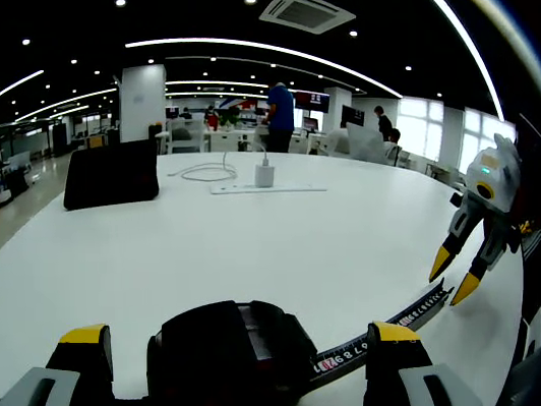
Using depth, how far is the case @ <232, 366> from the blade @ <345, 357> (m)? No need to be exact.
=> 0.12 metres
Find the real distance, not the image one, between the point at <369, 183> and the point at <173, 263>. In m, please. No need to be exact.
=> 0.71 metres
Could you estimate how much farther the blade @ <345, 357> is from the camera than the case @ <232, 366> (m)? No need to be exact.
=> 0.07 metres
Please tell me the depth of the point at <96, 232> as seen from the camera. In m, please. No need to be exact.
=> 0.26 metres
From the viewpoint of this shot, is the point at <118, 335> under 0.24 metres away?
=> yes
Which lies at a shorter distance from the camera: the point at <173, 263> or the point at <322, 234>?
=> the point at <173, 263>
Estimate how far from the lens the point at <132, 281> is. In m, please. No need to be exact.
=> 0.19 metres
